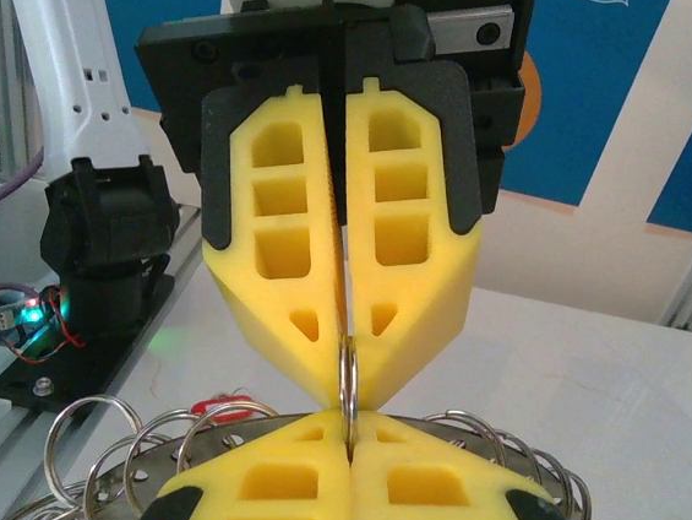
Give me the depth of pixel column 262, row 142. Around 10.2 cm.
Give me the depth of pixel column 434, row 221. Around 9.2 cm.
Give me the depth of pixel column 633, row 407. Around 49.7 cm.
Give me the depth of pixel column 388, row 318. Around 9.0 cm.
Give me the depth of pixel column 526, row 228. Around 71.7 cm.
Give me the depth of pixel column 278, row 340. Around 8.7 cm.
